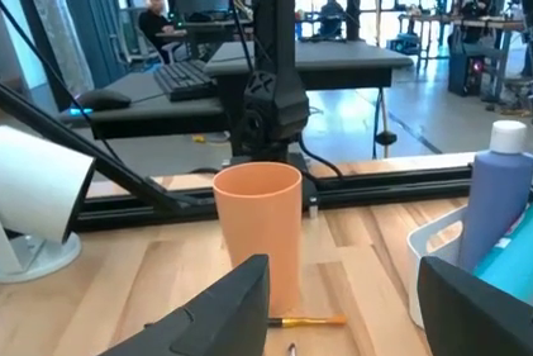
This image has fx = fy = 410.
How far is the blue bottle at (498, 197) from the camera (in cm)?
33.8
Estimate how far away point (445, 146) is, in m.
3.406
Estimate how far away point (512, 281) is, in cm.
30.6
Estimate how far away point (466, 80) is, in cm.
478.8
